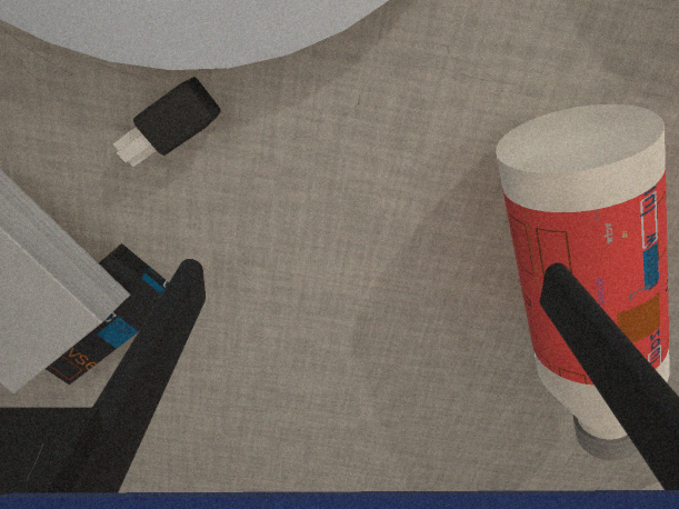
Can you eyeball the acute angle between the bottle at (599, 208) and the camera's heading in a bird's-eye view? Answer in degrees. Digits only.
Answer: 22
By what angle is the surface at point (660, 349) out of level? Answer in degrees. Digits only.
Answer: 41
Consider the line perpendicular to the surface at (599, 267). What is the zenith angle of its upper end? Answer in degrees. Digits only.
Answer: 8
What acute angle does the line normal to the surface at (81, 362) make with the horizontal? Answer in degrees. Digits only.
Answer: 90
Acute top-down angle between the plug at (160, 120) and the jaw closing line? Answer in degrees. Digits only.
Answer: 34
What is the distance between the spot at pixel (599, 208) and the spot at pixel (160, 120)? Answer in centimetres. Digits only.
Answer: 16.2
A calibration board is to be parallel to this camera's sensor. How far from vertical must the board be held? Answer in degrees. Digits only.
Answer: 58
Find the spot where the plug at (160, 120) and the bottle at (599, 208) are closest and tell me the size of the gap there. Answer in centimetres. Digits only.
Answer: 10.8
